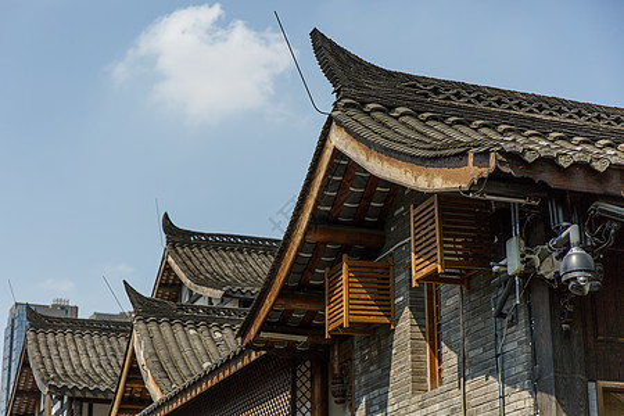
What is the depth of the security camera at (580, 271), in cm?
785.2
